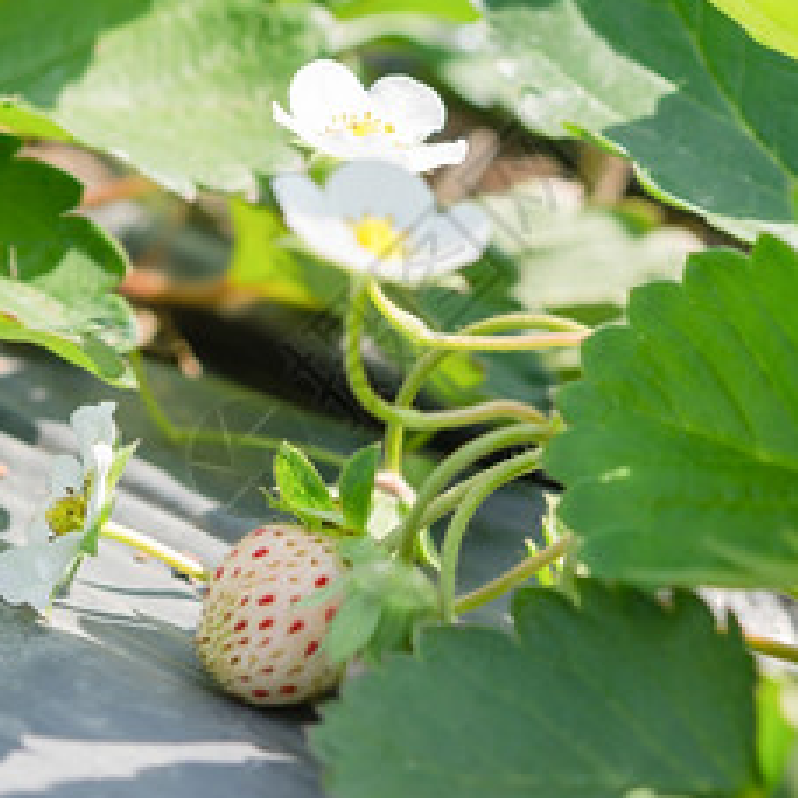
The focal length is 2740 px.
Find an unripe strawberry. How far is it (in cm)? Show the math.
Position in the image: (271, 617)
Edges: (257, 701), (288, 526)
Size in the image = sqrt((288 - 257)**2 + (701 - 526)**2) = 178 px
True size ~ 2.0 cm
Depth = focal length * true size / size in the image = 2740 * 2.0 / 178 = 30.8 cm
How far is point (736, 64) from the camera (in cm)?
36.3
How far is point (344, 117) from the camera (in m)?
0.33
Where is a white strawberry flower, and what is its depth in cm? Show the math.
Position in the image: (383, 222)
Edges: (274, 194), (484, 246)
Size in the image = sqrt((484 - 274)**2 + (246 - 194)**2) = 216 px
True size ~ 2.4 cm
Depth = focal length * true size / size in the image = 2740 * 2.4 / 216 = 30.4 cm
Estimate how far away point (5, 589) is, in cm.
32.5
